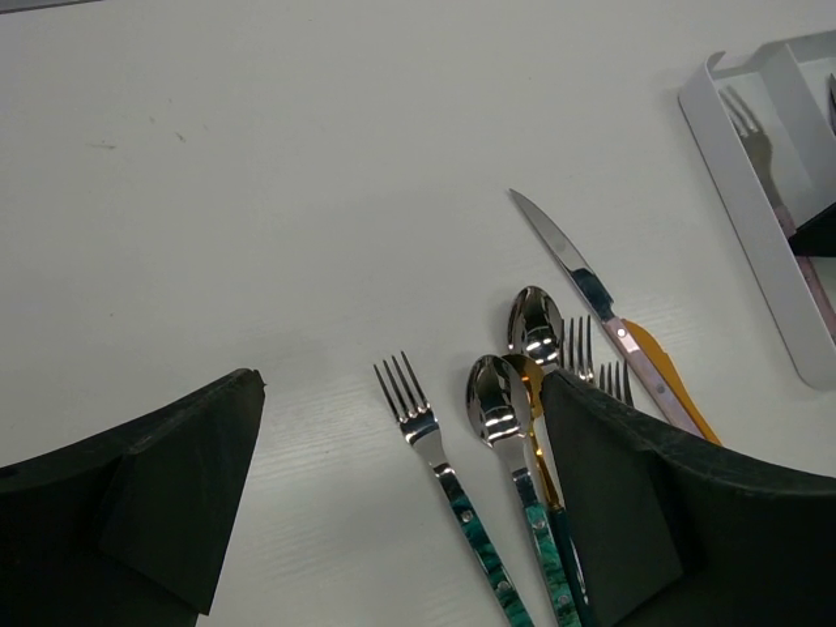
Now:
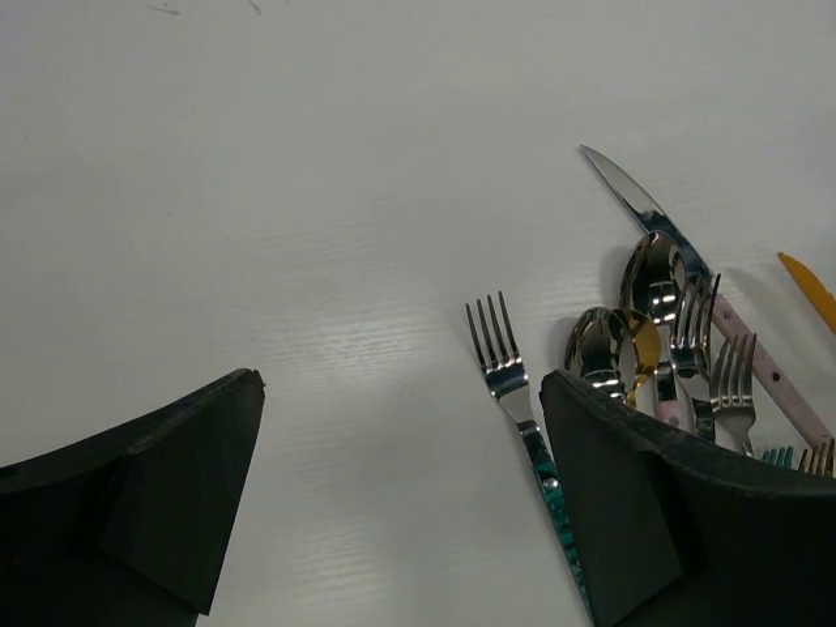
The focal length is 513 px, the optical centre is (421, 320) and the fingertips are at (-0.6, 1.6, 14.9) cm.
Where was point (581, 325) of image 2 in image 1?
[475, 372]
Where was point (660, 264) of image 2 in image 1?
[535, 313]
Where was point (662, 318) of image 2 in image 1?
[546, 357]
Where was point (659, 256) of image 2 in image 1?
[533, 307]
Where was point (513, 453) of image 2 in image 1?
[431, 493]
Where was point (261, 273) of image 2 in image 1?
[198, 358]
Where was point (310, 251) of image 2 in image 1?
[240, 334]
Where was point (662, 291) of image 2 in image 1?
[541, 335]
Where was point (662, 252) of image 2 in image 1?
[536, 303]
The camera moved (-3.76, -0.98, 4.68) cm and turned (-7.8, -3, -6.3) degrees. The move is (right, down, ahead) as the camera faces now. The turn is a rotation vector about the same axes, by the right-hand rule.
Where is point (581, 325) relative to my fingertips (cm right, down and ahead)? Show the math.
In image 1: (475, 372)
Lens distortion: small
With the camera's turn undone = (475, 372) rotated by (7.8, 3, 6.3) degrees = (500, 309)
Shift in x = 500 − 581 = -81 px
Pixels from centre = 500 − 421 = 79 px
Depth = (focal length × move right − pixels from centre × move ahead) ÷ shift = (513 × (-3.76) − 79 × 4.68) ÷ (-81) = (-1928.88 − 369.72) ÷ (-81) = -2298.6 ÷ (-81) = 28.4 cm
Right of the camera = (x − centre x) × depth ÷ focal length = (581 − 421) × 28.4 ÷ 513 = 8.9 cm
Down from the camera = (y − centre y) × depth ÷ focal length = (325 − 320) × 28.4 ÷ 513 = 0.3 cm
Offset = (right, down, depth) − fingertips = (8.9, 0.3, 28.4) − (-0.6, 1.6, 14.9) = (9.5, -1.3, 13.5) cm
Is that point where the fingertips would close? no
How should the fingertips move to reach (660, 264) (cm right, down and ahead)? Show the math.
In image 1: (535, 313)
Lens distortion: small
With the camera's turn undone = (535, 313) rotated by (7.8, 3, 6.3) degrees = (569, 257)
Shift in x = 569 − 660 = -91 px
Pixels from centre = 569 − 421 = 148 px
Depth = (focal length × move right − pixels from centre × move ahead) ÷ shift = (513 × (-3.76) − 148 × 4.68) ÷ (-91) = (-1928.88 − 692.64) ÷ (-91) = -2621.52 ÷ (-91) = 28.8 cm
Right of the camera = (x − centre x) × depth ÷ focal length = (660 − 421) × 28.8 ÷ 513 = 13.4 cm
Down from the camera = (y − centre y) × depth ÷ focal length = (264 − 320) × 28.8 ÷ 513 = -3.1 cm
Offset = (right, down, depth) − fingertips = (13.4, -3.1, 28.8) − (-0.6, 1.6, 14.9) = (14.0, -4.7, 13.9) cm
Is that point where the fingertips would close? no
